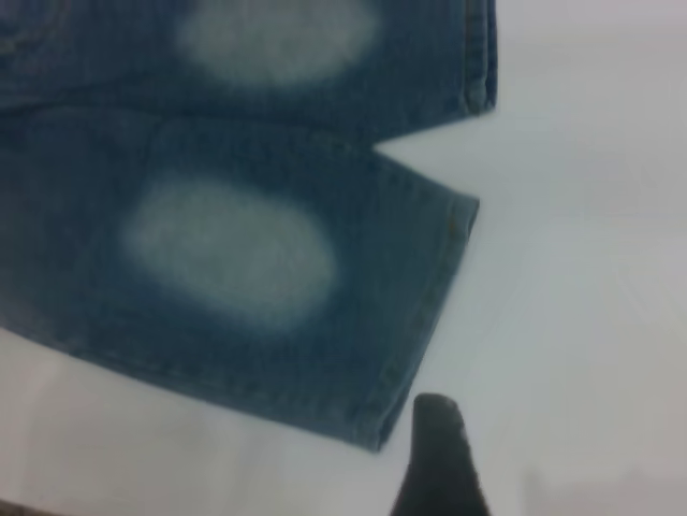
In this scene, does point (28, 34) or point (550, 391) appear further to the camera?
point (28, 34)

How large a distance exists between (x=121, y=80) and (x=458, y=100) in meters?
0.306

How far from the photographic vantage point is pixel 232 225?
518mm

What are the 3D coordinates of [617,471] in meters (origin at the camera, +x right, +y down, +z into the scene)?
(0.175, 0.130, 0.412)

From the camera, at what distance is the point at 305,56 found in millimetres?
565

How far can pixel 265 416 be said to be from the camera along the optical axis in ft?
1.548

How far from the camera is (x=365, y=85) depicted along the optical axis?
1.783 ft

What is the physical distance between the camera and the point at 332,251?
0.497m

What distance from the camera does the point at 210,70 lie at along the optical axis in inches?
22.87

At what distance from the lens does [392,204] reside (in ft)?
1.635

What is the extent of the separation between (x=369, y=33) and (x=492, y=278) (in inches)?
9.46

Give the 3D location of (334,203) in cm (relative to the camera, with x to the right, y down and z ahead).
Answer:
(-0.2, -4.7, 50.7)

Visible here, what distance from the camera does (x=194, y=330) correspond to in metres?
0.501

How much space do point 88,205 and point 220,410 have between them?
21.3cm

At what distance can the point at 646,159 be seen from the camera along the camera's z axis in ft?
1.528

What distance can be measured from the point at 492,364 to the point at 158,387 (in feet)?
0.811

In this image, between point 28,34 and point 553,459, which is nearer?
point 553,459

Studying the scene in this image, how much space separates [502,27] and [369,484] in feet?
1.193

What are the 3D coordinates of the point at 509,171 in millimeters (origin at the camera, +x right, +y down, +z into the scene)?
(127, -68, 486)

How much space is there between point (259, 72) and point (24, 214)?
23.6 cm
